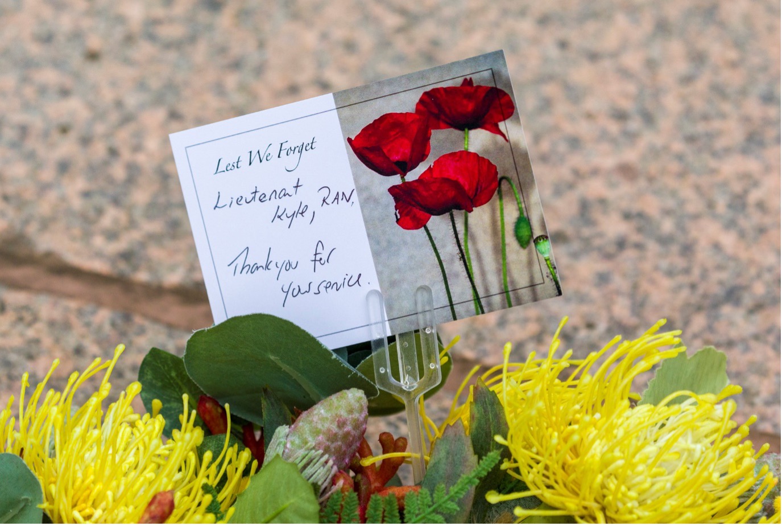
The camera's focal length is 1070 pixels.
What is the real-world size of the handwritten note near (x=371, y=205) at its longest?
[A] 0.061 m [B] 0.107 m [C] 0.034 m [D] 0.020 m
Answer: [B] 0.107 m
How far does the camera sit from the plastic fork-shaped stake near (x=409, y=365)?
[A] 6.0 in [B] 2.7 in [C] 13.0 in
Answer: [C] 13.0 in
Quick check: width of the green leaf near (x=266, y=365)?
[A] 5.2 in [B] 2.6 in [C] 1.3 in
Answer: [C] 1.3 in
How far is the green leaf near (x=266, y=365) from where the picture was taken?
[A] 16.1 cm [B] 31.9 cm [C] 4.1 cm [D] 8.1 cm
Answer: [B] 31.9 cm
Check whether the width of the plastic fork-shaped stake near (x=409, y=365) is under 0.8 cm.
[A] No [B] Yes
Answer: [A] No
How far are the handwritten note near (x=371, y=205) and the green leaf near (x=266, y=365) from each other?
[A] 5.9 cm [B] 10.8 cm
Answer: [A] 5.9 cm
